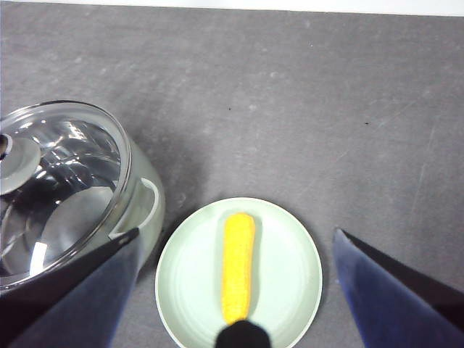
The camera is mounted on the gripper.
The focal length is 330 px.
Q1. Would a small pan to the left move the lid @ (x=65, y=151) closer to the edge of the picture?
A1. no

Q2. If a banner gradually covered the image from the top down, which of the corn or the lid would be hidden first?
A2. the lid

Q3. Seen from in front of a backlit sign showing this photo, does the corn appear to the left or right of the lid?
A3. right

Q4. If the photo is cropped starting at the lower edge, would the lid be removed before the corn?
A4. no

